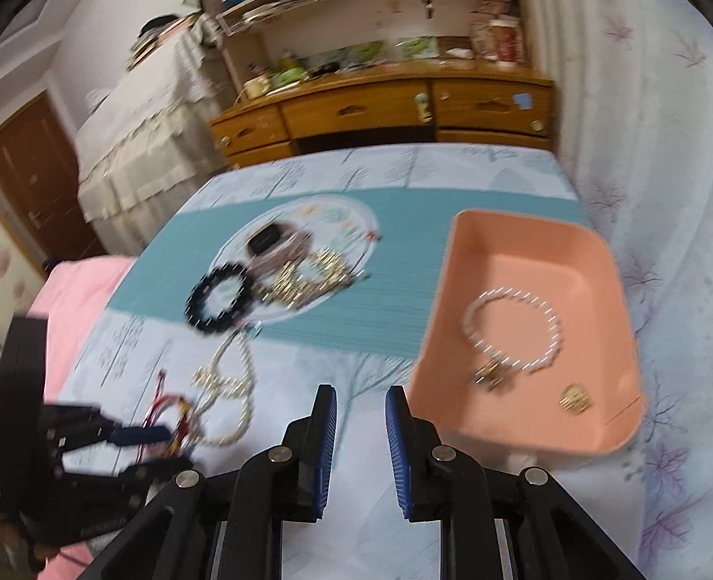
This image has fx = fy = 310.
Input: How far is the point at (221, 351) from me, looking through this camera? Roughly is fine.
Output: 0.25 m
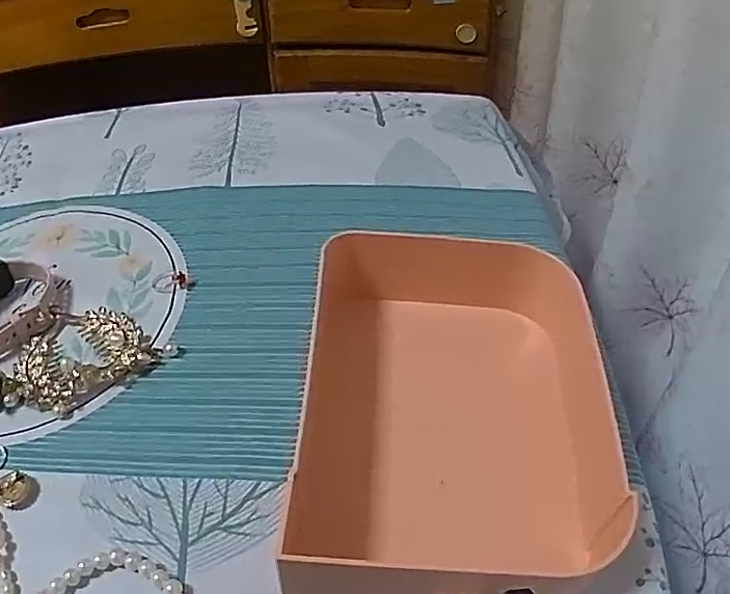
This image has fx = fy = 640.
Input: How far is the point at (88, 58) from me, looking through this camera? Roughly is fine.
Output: 0.93 m
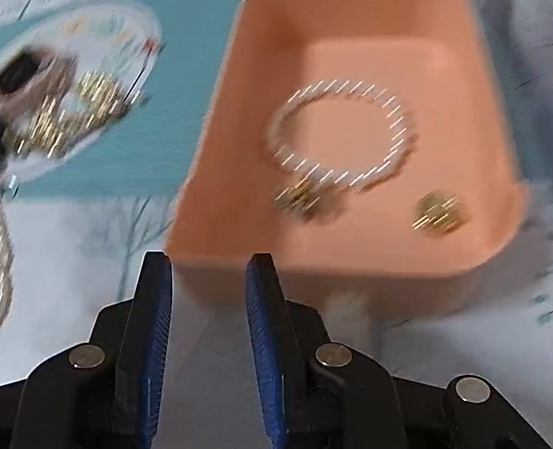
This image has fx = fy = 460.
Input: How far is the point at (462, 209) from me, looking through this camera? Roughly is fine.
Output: 0.21 m
